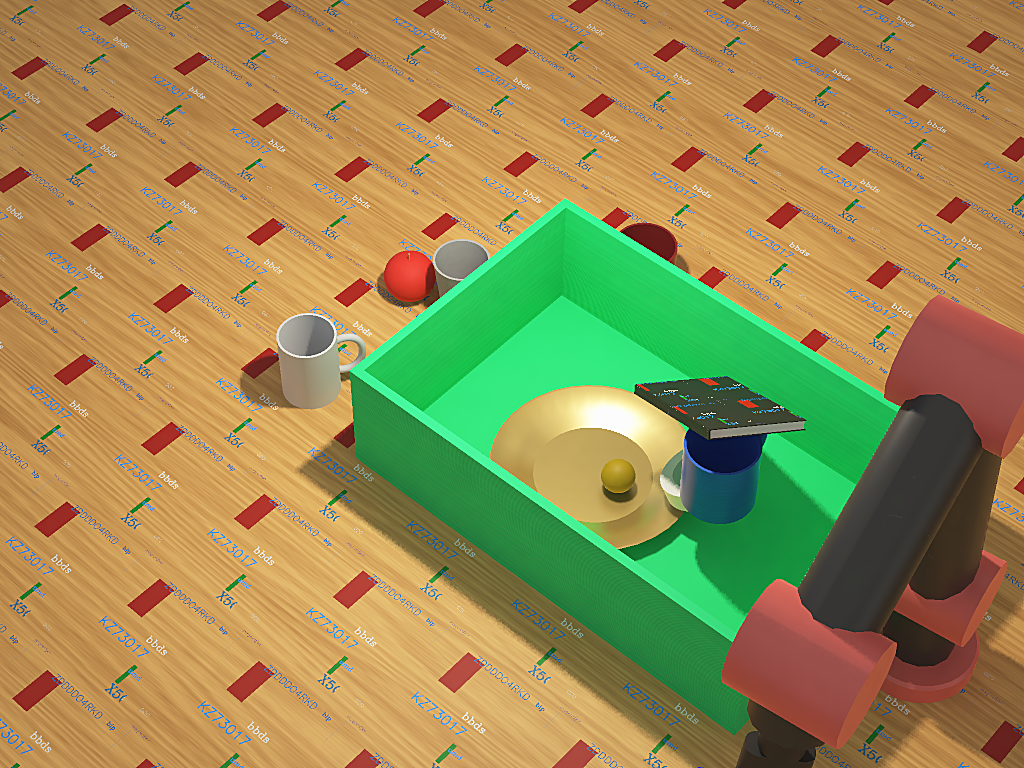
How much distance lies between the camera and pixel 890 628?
220.1 cm

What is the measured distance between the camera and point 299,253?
2.67m

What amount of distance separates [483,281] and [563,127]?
1.646 feet

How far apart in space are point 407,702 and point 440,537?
0.773 ft

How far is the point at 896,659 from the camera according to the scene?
7.254ft

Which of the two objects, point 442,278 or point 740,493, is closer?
point 740,493

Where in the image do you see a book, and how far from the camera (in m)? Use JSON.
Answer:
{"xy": [719, 407], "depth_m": 2.234}

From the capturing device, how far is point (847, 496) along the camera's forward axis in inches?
94.59

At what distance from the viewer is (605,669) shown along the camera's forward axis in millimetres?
2238

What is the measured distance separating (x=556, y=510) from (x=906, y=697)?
458 mm

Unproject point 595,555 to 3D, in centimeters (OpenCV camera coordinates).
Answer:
(9.4, 19.3, 215.8)

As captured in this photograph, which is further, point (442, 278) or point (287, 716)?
point (442, 278)

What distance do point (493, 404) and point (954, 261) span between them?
0.69m

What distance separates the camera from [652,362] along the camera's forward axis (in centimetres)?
254.3

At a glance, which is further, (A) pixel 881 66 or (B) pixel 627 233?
(A) pixel 881 66

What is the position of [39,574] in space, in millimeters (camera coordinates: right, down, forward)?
(-570, 230, 2314)

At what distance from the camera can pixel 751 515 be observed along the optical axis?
2.38m

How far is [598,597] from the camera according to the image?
221.2cm
